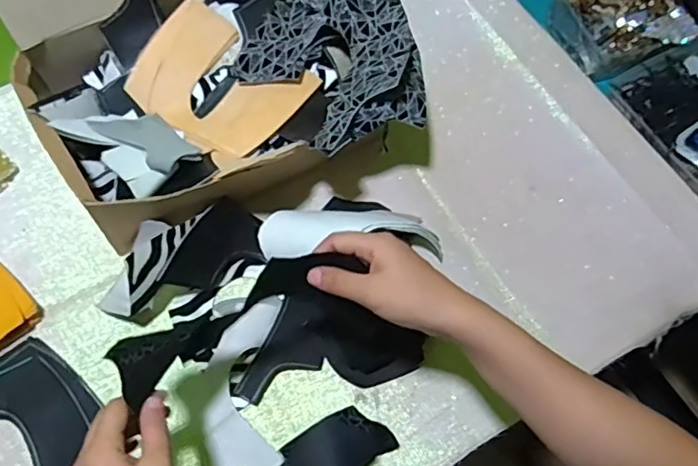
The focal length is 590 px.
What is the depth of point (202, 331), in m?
0.414
